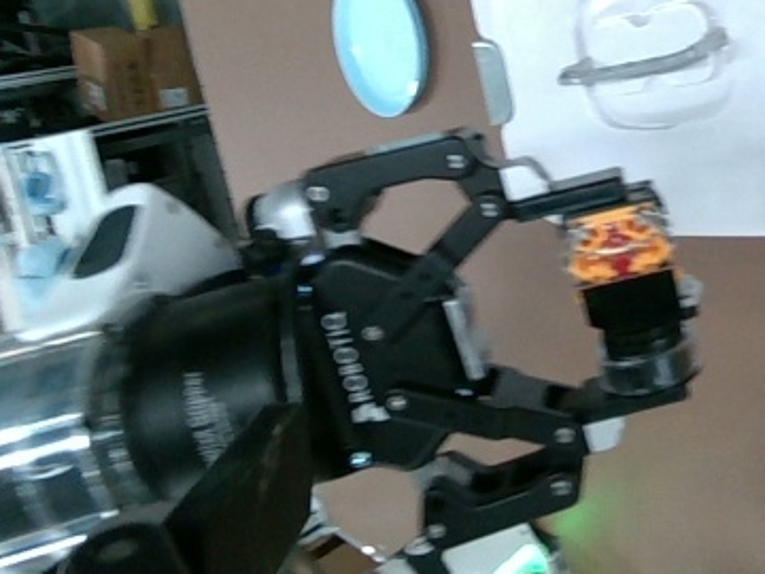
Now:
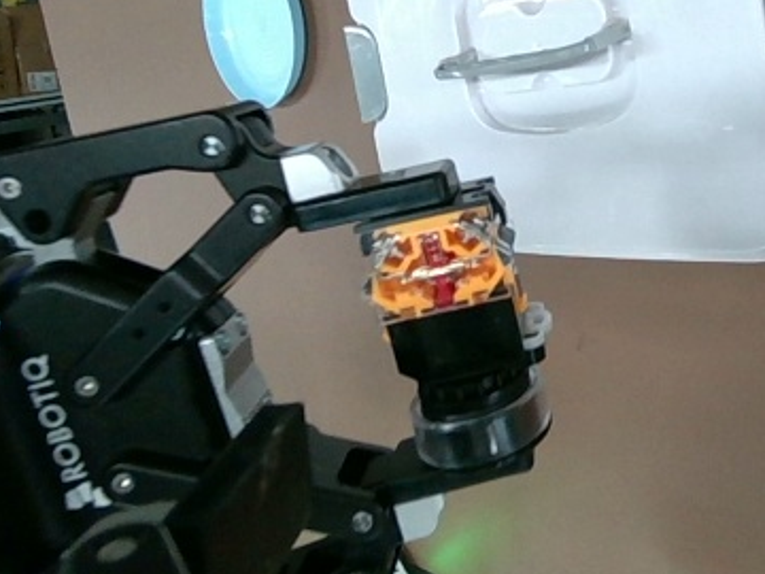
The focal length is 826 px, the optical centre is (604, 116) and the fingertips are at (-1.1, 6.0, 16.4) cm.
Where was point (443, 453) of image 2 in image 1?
[622, 384]
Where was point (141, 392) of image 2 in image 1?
[408, 338]
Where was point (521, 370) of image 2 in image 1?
[677, 324]
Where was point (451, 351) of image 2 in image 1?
[628, 309]
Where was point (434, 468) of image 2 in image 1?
[616, 396]
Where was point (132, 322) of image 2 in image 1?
[405, 288]
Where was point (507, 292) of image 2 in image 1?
[669, 264]
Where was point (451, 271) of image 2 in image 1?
[628, 249]
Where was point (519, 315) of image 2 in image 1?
[676, 282]
